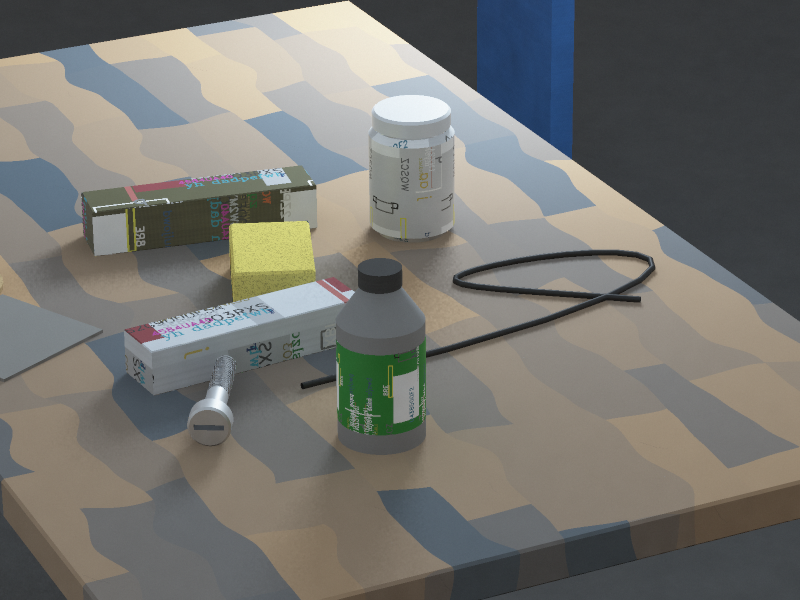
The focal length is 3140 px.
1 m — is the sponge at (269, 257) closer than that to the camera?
No
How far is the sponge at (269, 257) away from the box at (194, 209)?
~0.13 m
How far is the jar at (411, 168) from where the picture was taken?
~2.43 m
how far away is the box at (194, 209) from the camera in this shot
~2.45 m
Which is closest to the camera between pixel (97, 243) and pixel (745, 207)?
Pixel (97, 243)
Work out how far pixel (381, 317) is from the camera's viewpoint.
~2.11 m
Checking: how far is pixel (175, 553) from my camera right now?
~2.02 m
